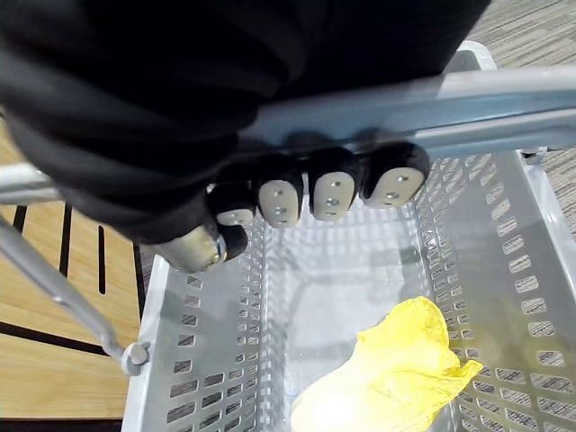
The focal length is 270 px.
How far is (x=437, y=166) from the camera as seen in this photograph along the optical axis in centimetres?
28.4

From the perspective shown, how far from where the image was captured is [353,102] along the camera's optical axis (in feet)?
0.240

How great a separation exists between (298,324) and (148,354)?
215 millimetres

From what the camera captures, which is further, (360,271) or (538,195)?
(360,271)

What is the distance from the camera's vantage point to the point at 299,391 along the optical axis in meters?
0.320

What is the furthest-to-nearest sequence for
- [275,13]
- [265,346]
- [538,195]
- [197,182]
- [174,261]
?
[265,346] → [538,195] → [174,261] → [197,182] → [275,13]

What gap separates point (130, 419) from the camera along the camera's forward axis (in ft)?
0.521

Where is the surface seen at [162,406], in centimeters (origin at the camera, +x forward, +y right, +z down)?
(17.6, -7.7, 11.7)

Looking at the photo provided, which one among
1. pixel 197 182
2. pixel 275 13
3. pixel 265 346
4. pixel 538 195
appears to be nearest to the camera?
pixel 275 13

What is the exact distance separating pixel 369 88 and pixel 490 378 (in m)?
0.250

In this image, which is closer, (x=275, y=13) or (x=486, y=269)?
(x=275, y=13)

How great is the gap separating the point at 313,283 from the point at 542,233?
25.1cm

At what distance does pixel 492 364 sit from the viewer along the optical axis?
0.679 feet

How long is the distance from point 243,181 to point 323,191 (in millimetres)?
28

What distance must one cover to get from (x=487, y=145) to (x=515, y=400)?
0.210 m

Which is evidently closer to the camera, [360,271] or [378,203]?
[378,203]

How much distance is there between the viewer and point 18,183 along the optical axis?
9.4 centimetres

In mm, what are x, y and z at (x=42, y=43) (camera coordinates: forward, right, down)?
(39, -35, -27)

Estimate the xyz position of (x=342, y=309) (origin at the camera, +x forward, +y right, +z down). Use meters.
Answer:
(0.351, 0.079, 0.106)

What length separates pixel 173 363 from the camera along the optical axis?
0.630ft

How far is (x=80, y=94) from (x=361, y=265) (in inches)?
14.20

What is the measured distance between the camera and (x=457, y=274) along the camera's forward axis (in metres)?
0.263

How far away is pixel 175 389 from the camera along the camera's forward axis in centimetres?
19.0
